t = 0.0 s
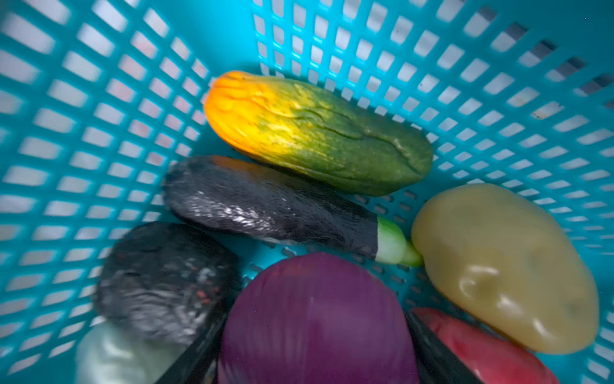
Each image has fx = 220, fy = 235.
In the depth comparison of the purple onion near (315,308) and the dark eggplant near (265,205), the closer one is the purple onion.
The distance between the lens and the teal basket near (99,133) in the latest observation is 9.0 centimeters.
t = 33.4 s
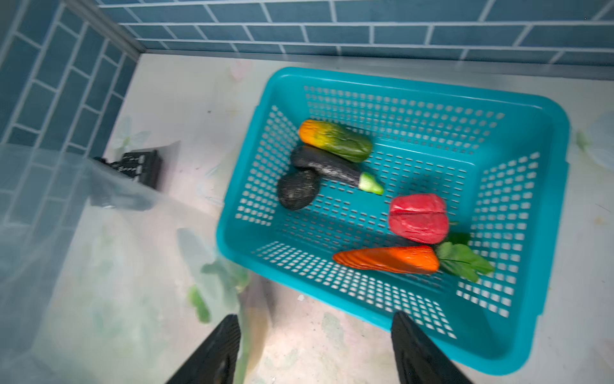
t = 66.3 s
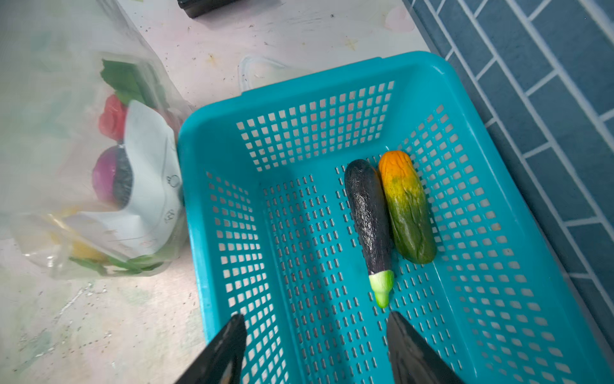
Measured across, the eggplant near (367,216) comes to 3.6 centimeters.
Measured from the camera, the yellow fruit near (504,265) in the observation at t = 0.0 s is 10.3 centimeters away.
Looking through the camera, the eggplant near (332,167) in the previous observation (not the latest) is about 33.9 centimeters away.
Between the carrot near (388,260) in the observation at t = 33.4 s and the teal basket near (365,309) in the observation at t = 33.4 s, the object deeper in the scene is the carrot.
